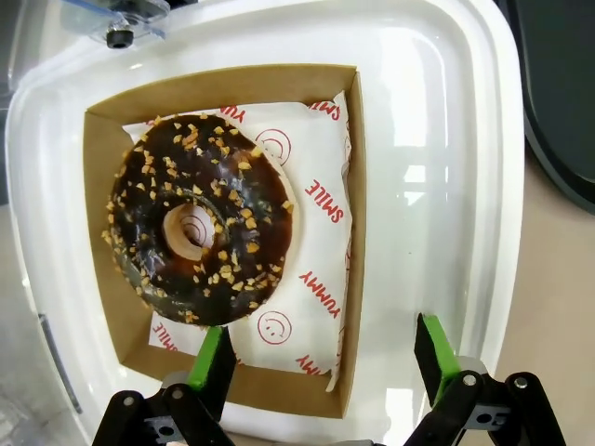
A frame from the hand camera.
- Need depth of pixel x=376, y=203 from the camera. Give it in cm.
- ~14.3 cm
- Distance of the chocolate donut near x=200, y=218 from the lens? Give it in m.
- ~0.148 m
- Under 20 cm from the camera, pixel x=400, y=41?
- Yes
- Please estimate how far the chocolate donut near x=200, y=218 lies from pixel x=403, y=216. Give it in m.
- ~0.091 m
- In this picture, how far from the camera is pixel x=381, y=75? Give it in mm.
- ~128 mm
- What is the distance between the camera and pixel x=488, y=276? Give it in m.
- ~0.119 m
